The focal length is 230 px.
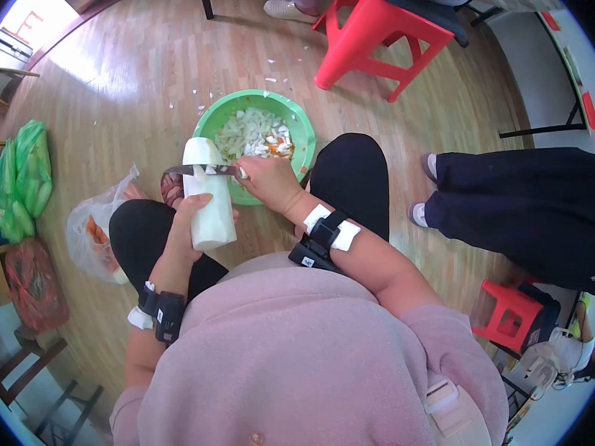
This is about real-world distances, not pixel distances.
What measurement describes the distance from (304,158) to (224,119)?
28.3 centimetres

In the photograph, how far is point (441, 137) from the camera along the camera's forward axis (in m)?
0.873

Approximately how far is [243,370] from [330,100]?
84.0 centimetres

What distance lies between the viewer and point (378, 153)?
14.65 inches

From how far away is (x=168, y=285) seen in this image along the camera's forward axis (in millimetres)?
270

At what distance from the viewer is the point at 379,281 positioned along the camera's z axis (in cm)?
30.5

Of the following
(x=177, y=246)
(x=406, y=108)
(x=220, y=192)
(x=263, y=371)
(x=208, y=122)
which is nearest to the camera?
(x=263, y=371)

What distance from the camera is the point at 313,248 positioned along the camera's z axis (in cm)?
34.5

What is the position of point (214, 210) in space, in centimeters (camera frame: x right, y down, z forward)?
(-11.0, -1.7, 29.1)

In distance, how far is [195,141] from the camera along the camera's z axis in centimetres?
31.4

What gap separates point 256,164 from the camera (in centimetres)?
32.7

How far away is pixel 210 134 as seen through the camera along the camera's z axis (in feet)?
2.032

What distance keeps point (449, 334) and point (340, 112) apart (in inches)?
30.92

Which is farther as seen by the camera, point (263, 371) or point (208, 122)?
point (208, 122)

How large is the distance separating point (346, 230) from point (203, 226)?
19.3cm

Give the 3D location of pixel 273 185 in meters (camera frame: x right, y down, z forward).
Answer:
(-0.034, -0.054, 0.324)

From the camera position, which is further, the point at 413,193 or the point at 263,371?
the point at 413,193

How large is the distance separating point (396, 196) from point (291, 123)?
0.500 meters

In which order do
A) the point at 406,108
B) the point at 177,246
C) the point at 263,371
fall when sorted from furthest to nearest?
the point at 406,108 > the point at 177,246 > the point at 263,371

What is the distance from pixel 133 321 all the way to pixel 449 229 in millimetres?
991

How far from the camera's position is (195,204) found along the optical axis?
27.4cm

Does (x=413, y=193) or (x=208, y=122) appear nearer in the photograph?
(x=208, y=122)

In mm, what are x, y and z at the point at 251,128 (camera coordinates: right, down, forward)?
(-144, -297, 665)
